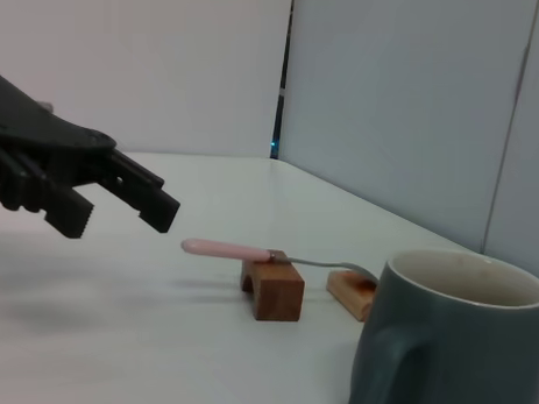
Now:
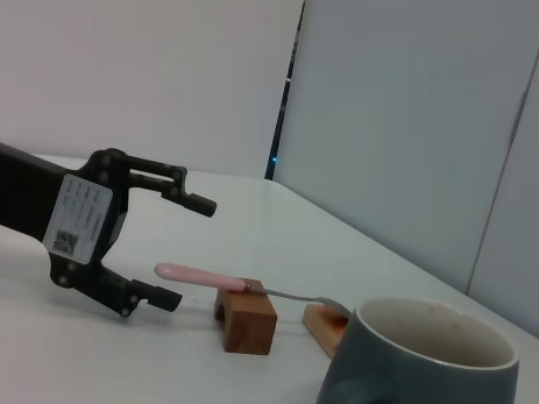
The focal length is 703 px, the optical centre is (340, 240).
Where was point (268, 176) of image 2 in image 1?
[273, 156]
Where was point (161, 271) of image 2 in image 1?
[187, 246]
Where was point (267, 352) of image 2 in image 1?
[297, 318]
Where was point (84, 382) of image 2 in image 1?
[127, 356]
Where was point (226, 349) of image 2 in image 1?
[257, 318]
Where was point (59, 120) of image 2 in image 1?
[64, 114]
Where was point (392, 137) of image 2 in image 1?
[395, 105]
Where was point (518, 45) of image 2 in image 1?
[516, 1]
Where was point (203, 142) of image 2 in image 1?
[206, 126]
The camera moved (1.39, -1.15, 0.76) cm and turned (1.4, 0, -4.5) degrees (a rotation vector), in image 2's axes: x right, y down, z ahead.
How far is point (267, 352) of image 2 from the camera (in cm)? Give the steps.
In image 1: (297, 318)
Lens distortion: small
Without the rotation = (297, 318) rotated by (-1.4, 0, 4.5) degrees = (290, 332)
Parallax in x = 290 - 267 = 23 px
Pixels from centre = 290 - 340 = -50 px
Depth = (focal length * move right - pixels from centre * move ahead) / parallax = (703 * 1.39 - (-50) * 0.76) / 23 = (977.17 - (-38)) / 23 = 1015.17 / 23 = 44.1 cm
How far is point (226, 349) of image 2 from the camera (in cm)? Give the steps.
In image 1: (257, 318)
Lens distortion: small
Without the rotation = (257, 318) rotated by (-1.4, 0, 4.5) degrees = (250, 329)
Parallax in x = 250 - 226 = 24 px
Pixels from centre = 250 - 340 = -90 px
Depth = (focal length * move right - pixels from centre * move ahead) / parallax = (703 * 1.39 - (-90) * 0.76) / 24 = (977.17 - (-68.4)) / 24 = 1045.57 / 24 = 43.6 cm
